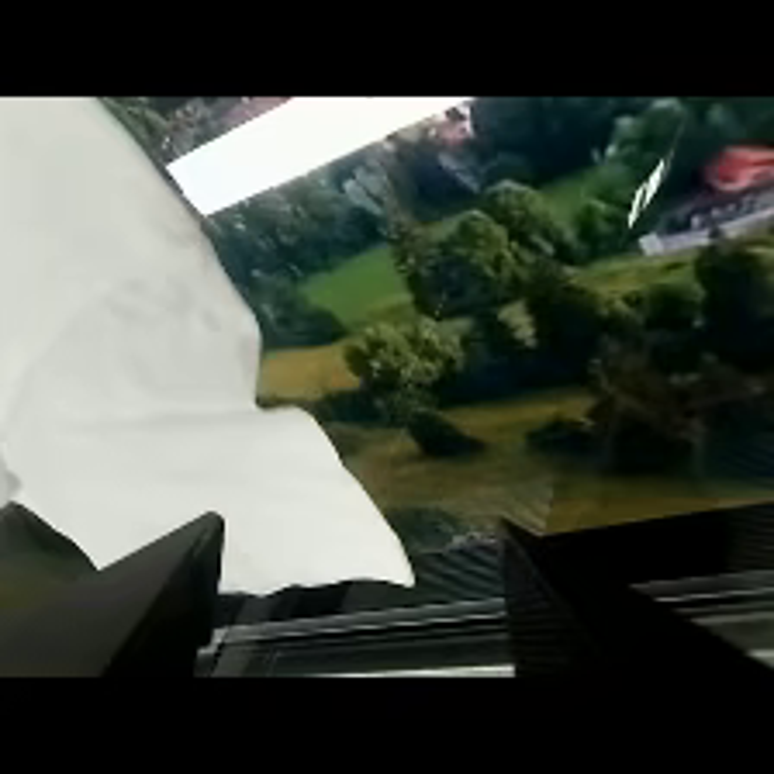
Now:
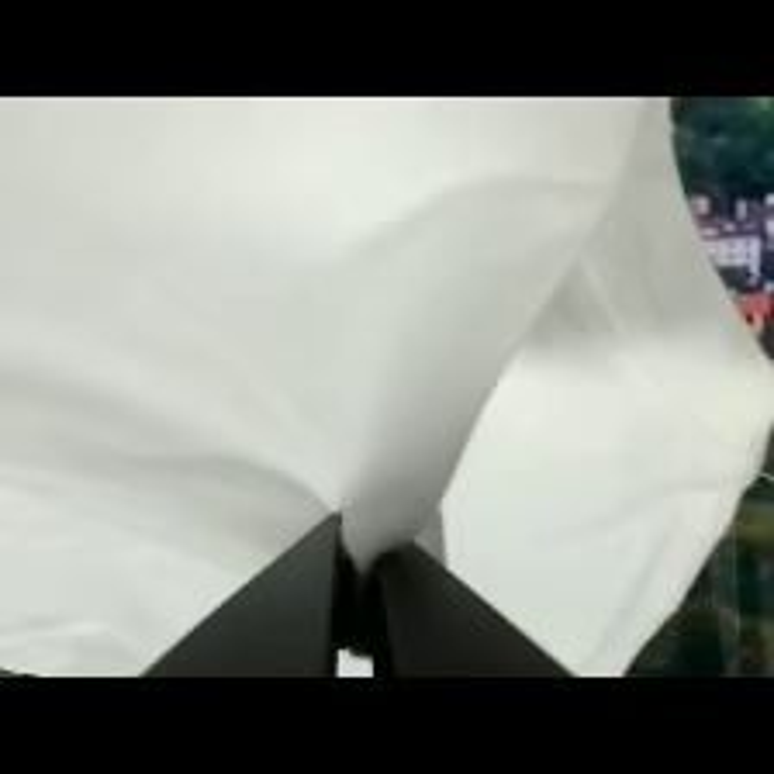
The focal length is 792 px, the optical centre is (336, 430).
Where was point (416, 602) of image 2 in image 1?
on the gripper
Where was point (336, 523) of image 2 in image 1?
on the gripper
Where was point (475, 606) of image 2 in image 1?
on the gripper
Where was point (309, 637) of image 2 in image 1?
on the gripper
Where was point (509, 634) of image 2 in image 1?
on the gripper
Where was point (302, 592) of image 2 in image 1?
on the gripper
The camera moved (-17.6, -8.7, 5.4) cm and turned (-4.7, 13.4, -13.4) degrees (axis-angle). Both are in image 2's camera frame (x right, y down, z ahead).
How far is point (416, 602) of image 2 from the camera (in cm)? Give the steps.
Match in image 1: it moves with the camera, so can't triangulate
Depth by eye ≈ 12.0 cm
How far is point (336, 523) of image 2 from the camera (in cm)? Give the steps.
Match in image 1: it moves with the camera, so can't triangulate
Depth by eye ≈ 15.9 cm
